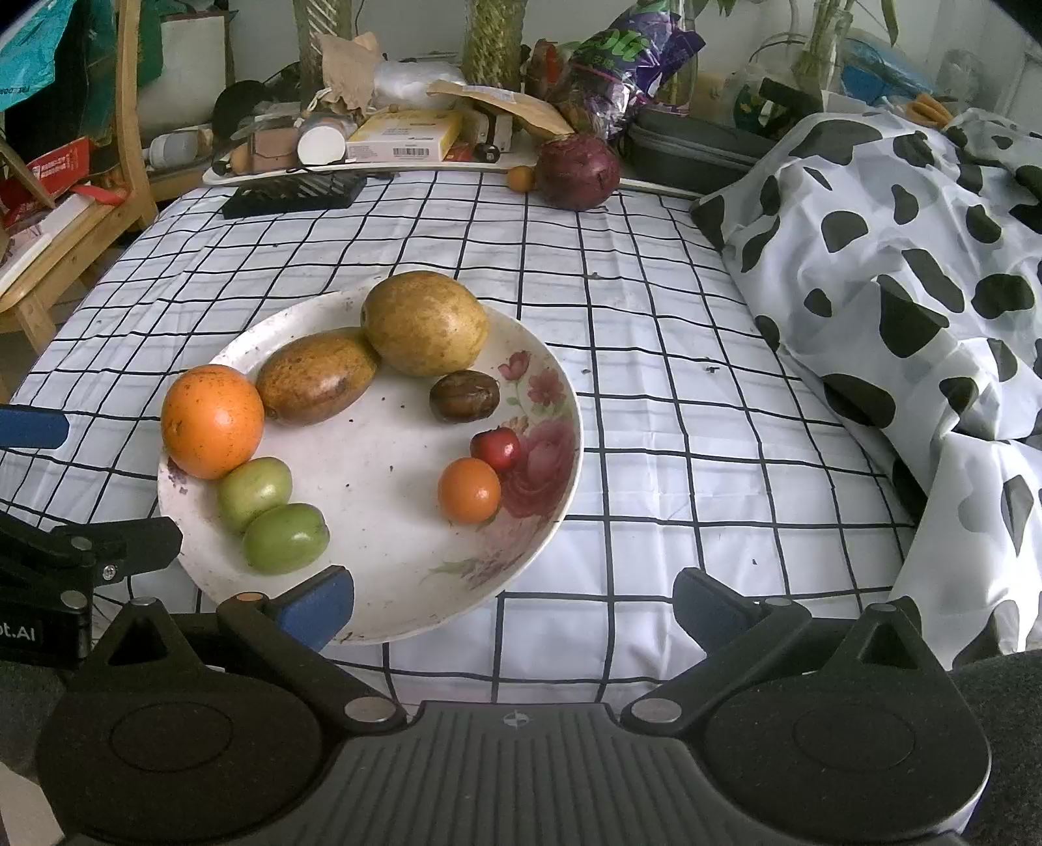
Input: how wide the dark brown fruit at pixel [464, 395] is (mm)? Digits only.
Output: 34
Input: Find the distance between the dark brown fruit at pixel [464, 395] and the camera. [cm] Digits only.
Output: 23.0
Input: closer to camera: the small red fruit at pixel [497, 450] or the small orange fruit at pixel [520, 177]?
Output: small red fruit
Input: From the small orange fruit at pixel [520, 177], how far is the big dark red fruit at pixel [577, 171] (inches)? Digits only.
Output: 2.8
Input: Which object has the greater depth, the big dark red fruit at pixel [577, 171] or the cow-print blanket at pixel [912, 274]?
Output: big dark red fruit
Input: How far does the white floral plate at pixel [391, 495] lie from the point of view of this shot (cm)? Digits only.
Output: 22.0
